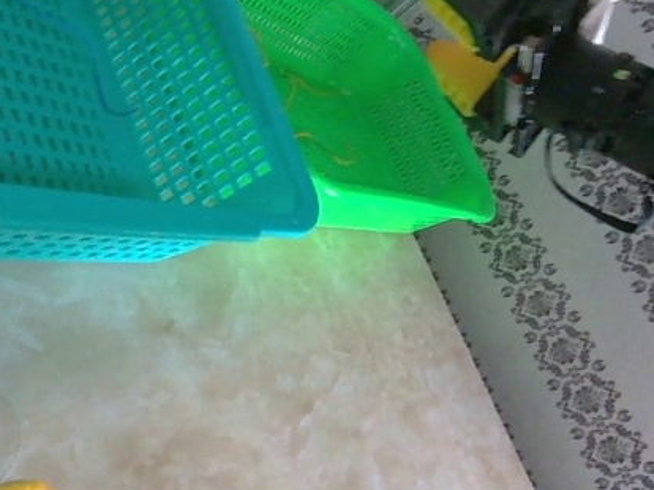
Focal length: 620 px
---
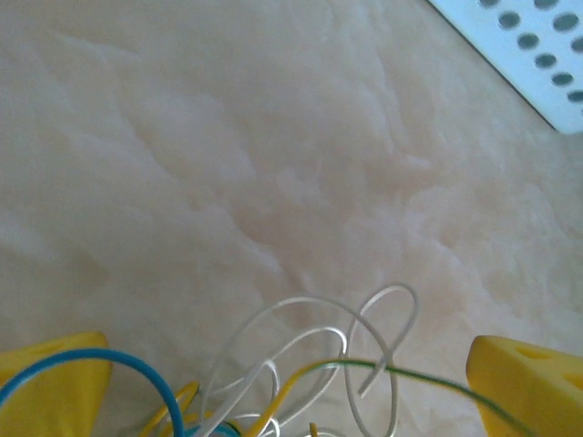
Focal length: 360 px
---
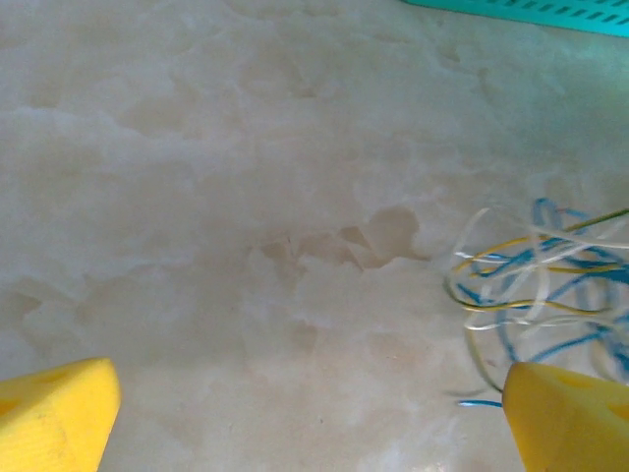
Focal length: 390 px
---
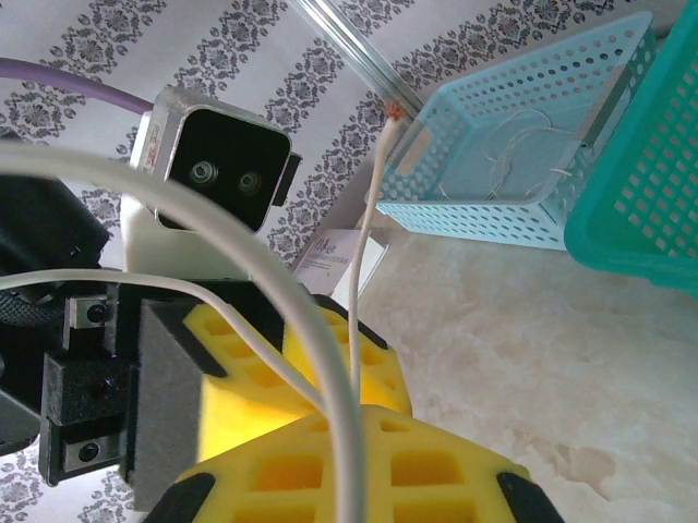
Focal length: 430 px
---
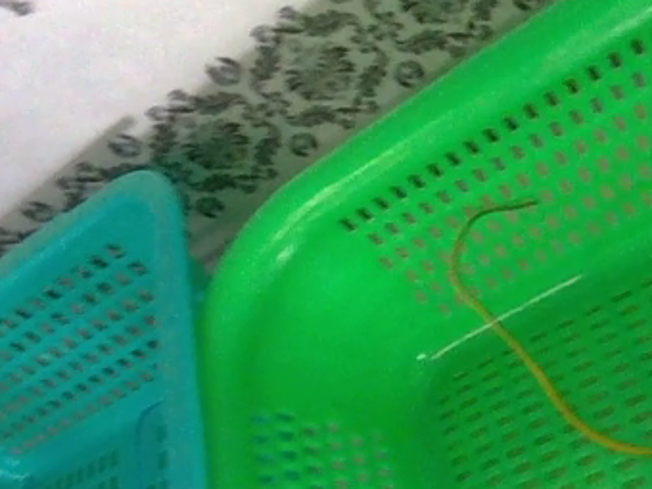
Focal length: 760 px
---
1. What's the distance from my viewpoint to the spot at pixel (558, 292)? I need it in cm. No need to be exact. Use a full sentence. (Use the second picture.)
The z-distance from the camera to the spot at pixel (558, 292) is 20 cm.
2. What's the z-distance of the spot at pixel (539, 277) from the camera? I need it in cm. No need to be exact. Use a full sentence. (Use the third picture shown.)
Looking through the camera, the spot at pixel (539, 277) is about 20 cm away.
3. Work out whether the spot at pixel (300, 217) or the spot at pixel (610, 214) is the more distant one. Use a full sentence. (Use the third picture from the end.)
In terms of distance to the camera, between the spot at pixel (300, 217) and the spot at pixel (610, 214) the larger belongs to the spot at pixel (610, 214).
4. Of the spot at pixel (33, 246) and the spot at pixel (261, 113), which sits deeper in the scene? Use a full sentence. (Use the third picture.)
Depth comparison of the spot at pixel (33, 246) and the spot at pixel (261, 113): the farther is the spot at pixel (261, 113).
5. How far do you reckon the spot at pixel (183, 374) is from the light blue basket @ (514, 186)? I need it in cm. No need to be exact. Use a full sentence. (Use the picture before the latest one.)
distance from the spot at pixel (183, 374) to the light blue basket @ (514, 186) is roughly 46 cm
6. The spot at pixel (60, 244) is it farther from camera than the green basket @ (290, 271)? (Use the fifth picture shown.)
Yes.
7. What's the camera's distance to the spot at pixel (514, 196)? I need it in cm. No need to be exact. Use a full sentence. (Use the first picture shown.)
The spot at pixel (514, 196) is at a depth of 72 cm.
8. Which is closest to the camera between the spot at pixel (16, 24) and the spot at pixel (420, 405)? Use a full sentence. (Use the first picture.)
Of the spot at pixel (420, 405) and the spot at pixel (16, 24), the one nearer the lens is the spot at pixel (16, 24).
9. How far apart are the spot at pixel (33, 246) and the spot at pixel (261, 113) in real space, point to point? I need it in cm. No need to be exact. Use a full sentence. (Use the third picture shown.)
Measured point to point, the spot at pixel (33, 246) and the spot at pixel (261, 113) are 11 cm apart.
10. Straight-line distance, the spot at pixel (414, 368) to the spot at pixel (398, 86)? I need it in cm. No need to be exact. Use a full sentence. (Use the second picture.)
From the spot at pixel (414, 368) to the spot at pixel (398, 86) it is 12 cm.
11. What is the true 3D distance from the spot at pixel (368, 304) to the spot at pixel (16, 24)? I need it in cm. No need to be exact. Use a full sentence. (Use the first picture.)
A straight line from the spot at pixel (368, 304) to the spot at pixel (16, 24) would be 34 cm long.
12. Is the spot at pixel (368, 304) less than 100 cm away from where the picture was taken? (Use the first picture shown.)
Yes.
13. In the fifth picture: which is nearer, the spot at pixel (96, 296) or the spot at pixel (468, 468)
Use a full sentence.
Measured from the camera, the closer of the spot at pixel (96, 296) and the spot at pixel (468, 468) is the spot at pixel (468, 468).
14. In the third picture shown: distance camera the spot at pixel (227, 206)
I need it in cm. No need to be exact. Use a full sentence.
The range from the camera to the spot at pixel (227, 206) is 16 cm.
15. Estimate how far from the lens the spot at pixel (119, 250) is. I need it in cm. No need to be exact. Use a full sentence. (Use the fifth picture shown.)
The image puts the spot at pixel (119, 250) at a depth of 33 cm.
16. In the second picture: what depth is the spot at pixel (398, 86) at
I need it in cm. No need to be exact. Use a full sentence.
Seen from the camera, the spot at pixel (398, 86) lies at a depth of 16 cm.
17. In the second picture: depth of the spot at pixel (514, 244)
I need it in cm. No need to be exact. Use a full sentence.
The distance from the camera to the spot at pixel (514, 244) is 18 cm.
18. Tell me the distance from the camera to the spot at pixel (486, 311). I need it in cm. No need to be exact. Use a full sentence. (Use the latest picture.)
The camera sees the spot at pixel (486, 311) at a depth of 29 cm.
